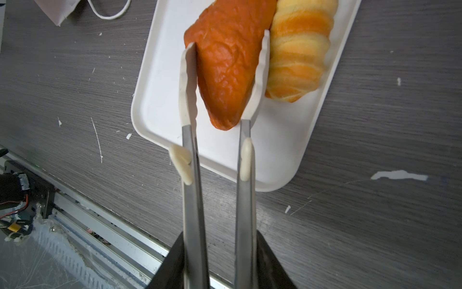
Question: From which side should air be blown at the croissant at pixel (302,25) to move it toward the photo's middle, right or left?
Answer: right

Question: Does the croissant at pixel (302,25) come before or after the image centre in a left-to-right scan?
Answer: after

